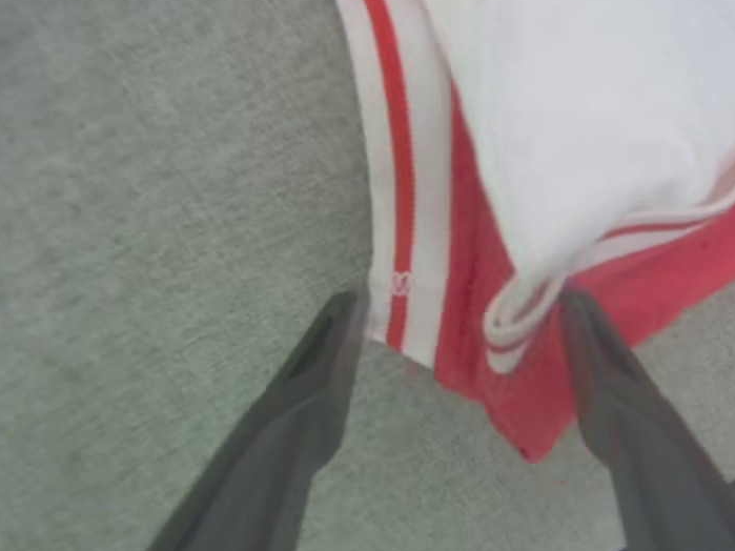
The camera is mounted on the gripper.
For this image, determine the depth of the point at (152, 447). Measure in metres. 0.125
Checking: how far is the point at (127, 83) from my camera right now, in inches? 4.5
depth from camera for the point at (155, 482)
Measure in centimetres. 12.6
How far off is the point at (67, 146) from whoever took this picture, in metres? 0.117
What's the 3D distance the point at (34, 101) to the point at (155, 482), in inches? 3.3
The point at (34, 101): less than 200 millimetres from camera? Yep
